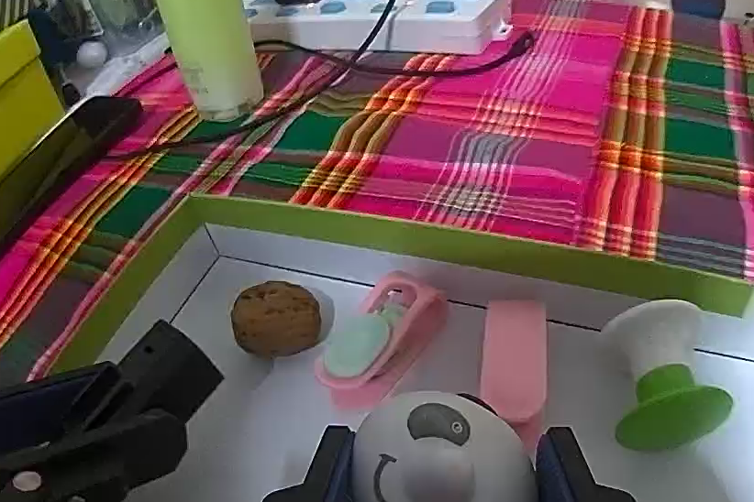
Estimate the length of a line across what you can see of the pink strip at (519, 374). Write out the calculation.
Real size: about 1.8 cm
Edges: (479, 372), (547, 376)
Apparent size = sqrt((547 - 479)^2 + (376 - 372)^2) = 68 px
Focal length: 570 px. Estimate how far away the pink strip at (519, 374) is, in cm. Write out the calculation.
Depth = focal length * real size / apparent size = 570 * 1.8 / 68 = 15.1 cm
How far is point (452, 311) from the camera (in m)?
0.19
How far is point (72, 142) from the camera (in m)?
0.31
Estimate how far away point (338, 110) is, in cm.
30.0
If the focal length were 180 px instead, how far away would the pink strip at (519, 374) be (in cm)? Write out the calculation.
Depth = focal length * real size / apparent size = 180 * 1.8 / 68 = 4.8 cm
